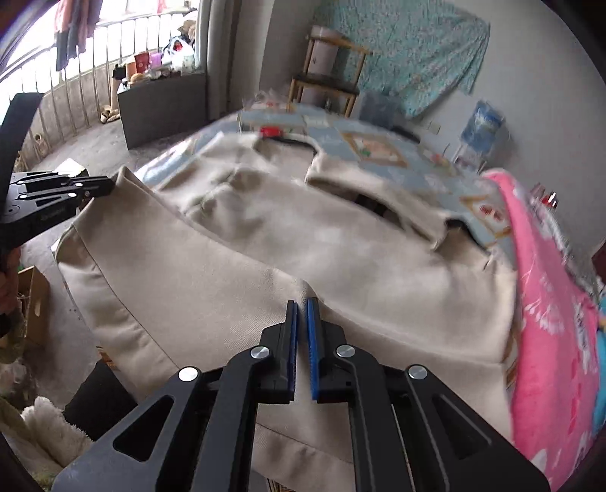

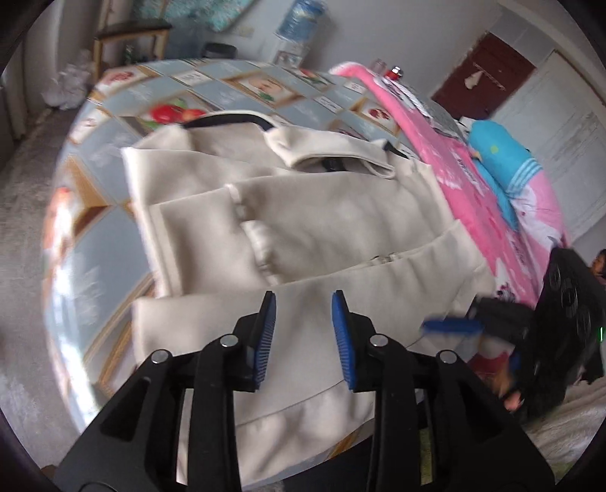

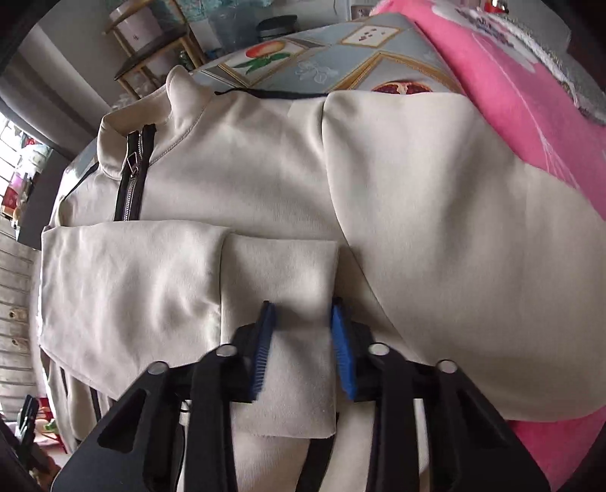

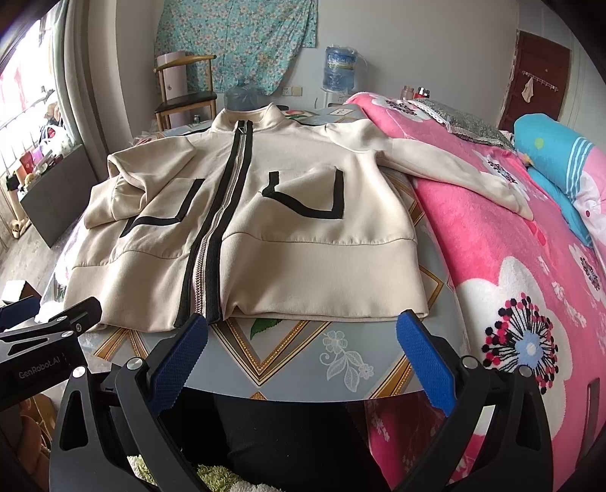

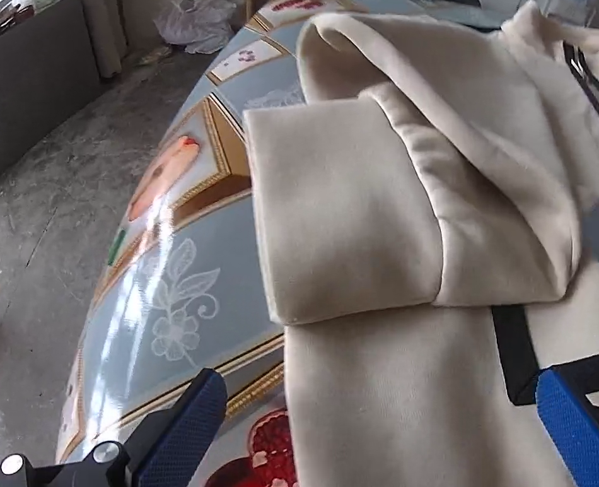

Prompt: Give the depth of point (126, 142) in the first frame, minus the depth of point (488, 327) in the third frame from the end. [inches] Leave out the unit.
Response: 37.3

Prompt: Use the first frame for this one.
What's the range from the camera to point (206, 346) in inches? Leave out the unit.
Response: 5.2

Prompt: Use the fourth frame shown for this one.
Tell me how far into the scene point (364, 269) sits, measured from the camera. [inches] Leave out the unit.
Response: 9.4

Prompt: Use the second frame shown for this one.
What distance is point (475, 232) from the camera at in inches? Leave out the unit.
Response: 17.1

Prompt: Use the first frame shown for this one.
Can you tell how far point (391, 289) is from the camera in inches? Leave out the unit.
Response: 8.5

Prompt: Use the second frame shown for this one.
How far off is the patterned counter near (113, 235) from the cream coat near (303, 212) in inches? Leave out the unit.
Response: 7.3

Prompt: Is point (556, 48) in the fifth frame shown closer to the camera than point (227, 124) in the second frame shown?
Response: no

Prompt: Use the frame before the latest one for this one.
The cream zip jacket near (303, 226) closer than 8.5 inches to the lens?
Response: no

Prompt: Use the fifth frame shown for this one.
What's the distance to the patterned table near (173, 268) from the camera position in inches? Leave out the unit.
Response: 7.0

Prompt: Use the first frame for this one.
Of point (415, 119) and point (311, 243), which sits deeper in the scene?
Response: point (415, 119)

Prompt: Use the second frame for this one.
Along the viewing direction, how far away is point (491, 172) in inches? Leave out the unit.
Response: 33.9

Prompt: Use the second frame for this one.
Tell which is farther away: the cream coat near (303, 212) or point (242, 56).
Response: point (242, 56)

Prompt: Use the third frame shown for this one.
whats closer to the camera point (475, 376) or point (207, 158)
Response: point (475, 376)

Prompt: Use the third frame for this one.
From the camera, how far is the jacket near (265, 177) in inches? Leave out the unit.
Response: 6.0

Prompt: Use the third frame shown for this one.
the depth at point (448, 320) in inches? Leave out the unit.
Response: 3.6

